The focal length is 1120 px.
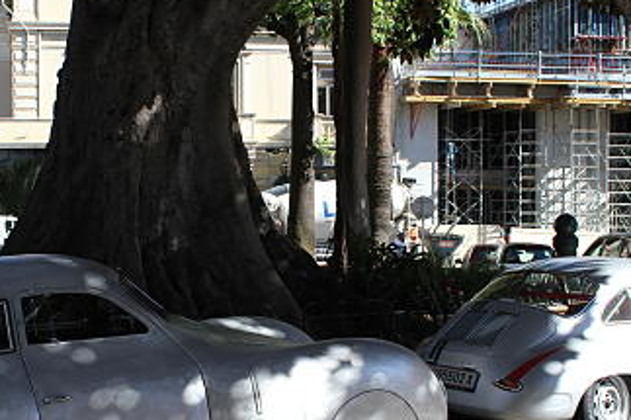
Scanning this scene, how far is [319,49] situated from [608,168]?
12.8m

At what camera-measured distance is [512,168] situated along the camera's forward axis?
47.2m

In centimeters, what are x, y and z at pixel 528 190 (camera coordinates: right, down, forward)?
(870, -78, 4649)

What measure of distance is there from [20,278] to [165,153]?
336 centimetres

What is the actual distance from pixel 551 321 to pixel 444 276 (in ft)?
13.9

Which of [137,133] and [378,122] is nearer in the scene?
[137,133]

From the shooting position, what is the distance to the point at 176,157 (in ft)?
31.5

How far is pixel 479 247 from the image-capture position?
24.0 m

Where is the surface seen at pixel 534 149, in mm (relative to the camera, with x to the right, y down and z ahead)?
(8943, -2462, 46618)

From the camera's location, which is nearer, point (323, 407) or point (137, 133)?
point (323, 407)

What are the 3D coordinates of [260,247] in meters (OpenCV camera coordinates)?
(-0.50, 0.34, 10.09)

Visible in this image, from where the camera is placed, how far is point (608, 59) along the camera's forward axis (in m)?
46.3

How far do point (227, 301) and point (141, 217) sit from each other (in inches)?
40.4

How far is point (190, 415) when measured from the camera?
615 cm

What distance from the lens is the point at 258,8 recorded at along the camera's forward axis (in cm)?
956

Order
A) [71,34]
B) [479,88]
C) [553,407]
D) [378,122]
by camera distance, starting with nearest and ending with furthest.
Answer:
[553,407] < [71,34] < [378,122] < [479,88]

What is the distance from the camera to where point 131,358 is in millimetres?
6203

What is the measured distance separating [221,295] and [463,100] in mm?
36228

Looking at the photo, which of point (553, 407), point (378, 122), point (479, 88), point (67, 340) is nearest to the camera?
point (67, 340)

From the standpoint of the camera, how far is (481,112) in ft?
155

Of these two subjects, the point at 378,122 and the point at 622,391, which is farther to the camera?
the point at 378,122

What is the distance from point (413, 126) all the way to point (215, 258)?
36421 millimetres

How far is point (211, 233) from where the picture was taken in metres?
9.79
